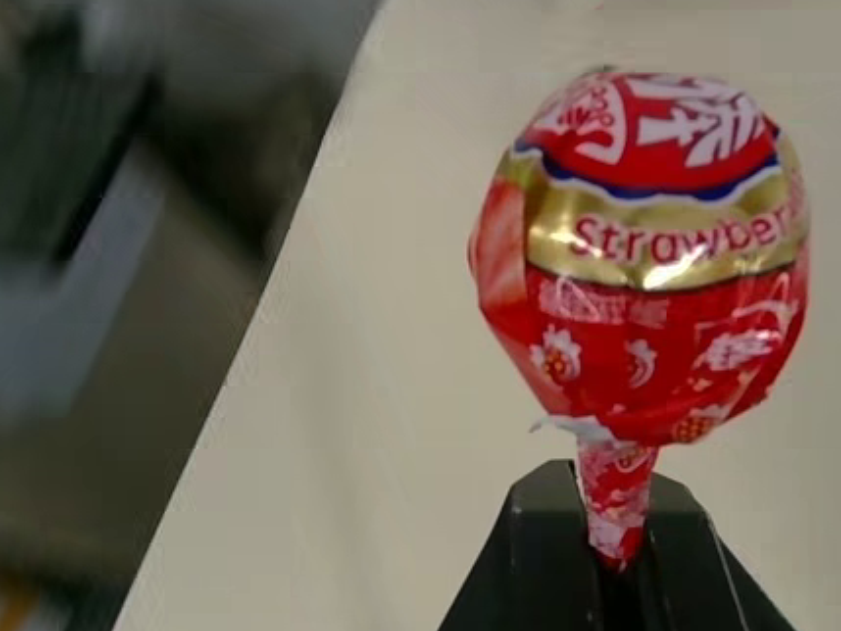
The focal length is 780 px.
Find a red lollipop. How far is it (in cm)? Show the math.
Location: (643, 243)
Edge pixels: (536, 396), (765, 115)
Size in pixels = √((765 − 536)² + (396 − 115)²) = 362 px
True size ≈ 3.1 cm
Depth = focal length × true size ÷ size in pixels = 780 × 3.1 ÷ 362 = 6.7 cm
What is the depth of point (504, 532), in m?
0.075
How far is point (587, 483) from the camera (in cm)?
7.1
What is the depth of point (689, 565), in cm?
7.0
